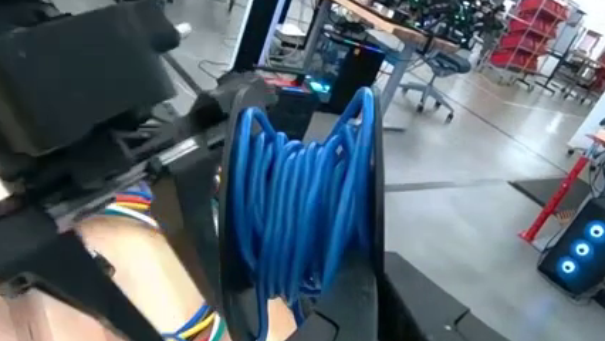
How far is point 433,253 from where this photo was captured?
2209mm

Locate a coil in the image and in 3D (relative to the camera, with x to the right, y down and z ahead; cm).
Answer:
(303,205), at (0.0, 0.8, 10.1)

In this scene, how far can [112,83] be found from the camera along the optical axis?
0.496 feet

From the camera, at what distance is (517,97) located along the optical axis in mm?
5765

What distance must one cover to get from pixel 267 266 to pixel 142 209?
38.0cm

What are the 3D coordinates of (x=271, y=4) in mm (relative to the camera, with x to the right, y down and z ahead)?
(-145, -811, 2306)

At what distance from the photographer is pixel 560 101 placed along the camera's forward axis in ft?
18.183

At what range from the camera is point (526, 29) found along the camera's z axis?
5.410 meters

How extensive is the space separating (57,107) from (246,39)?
2.330 m

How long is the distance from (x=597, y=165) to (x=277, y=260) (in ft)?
10.558

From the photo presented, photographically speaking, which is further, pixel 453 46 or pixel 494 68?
pixel 494 68

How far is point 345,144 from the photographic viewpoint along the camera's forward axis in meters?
0.103

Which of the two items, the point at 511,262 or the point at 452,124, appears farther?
the point at 452,124

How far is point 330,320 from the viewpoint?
68 mm

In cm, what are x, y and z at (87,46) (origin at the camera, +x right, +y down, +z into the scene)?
(-6.6, -3.8, 14.8)

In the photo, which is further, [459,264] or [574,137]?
[574,137]

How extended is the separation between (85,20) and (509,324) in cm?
214.3

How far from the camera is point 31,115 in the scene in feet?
0.471
